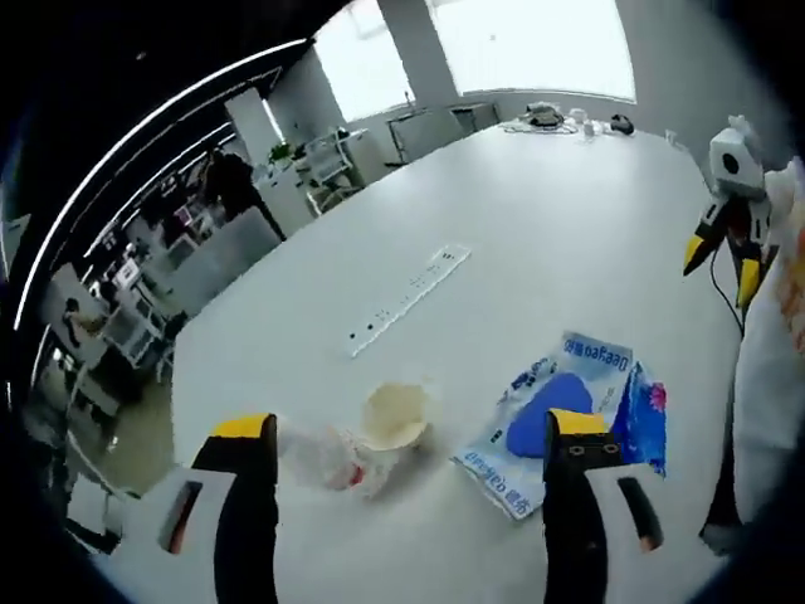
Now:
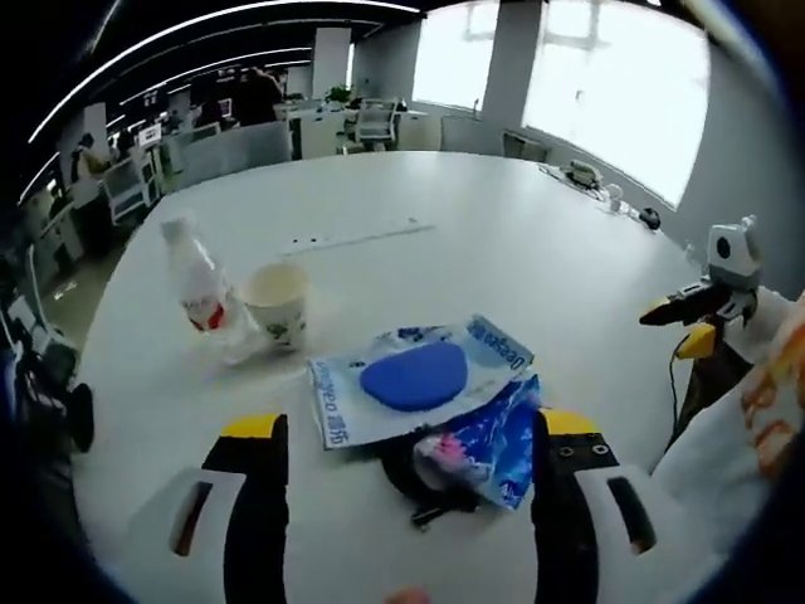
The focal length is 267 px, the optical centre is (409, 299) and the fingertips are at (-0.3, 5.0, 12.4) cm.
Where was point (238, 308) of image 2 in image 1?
[367, 454]
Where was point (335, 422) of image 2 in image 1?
[511, 497]
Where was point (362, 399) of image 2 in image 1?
[520, 464]
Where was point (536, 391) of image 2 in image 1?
[643, 377]
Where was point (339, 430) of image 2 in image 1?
[518, 501]
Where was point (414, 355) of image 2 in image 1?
[540, 400]
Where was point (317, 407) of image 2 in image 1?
[492, 494]
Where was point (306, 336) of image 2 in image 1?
[433, 435]
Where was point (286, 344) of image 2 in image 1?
[416, 451]
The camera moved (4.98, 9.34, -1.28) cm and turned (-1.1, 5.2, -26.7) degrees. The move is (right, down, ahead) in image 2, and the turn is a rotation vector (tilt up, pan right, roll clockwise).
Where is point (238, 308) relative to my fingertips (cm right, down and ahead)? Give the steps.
In image 1: (367, 454)
Lens distortion: too large to triangulate
Estimated depth ≈ 22.1 cm
Right of the camera ≈ -16.7 cm
Down from the camera ≈ 1.0 cm
From the fingertips = (right, down, depth) - fingertips = (-16.7, 1.0, 22.1) - (-0.3, 5.0, 12.4) = (-16.4, -4.0, 9.7) cm
Would the fingertips close on that exact spot? no
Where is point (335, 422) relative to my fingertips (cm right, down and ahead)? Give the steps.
In image 1: (511, 497)
Lens distortion: too large to triangulate
Estimated depth ≈ 19.9 cm
Right of the camera ≈ -6.2 cm
Down from the camera ≈ 10.2 cm
From the fingertips = (right, down, depth) - fingertips = (-6.2, 10.2, 19.9) - (-0.3, 5.0, 12.4) = (-5.9, 5.2, 7.5) cm
Would the fingertips close on that exact spot? no
